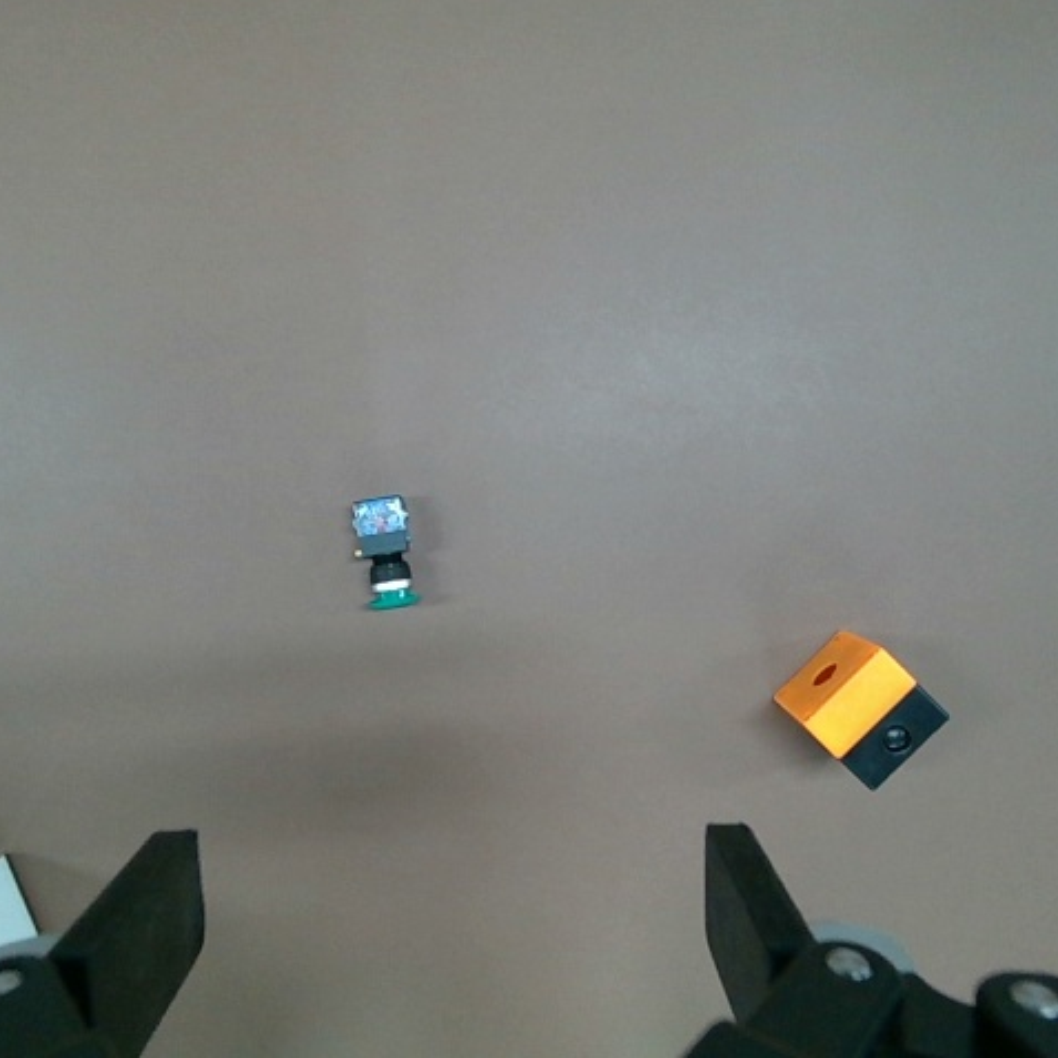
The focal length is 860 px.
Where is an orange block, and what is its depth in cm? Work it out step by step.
Pixel: (852, 682)
Opposite edges: (807, 728), (884, 651)
Apparent size = √((884 - 807)² + (728 - 651)²) = 109 px
True size ≈ 7.0 cm
Depth = focal length × true size / apparent size = 860 × 7.0 / 109 = 55.2 cm
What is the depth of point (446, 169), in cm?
60.9
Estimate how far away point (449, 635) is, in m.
0.63
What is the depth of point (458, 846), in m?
0.64
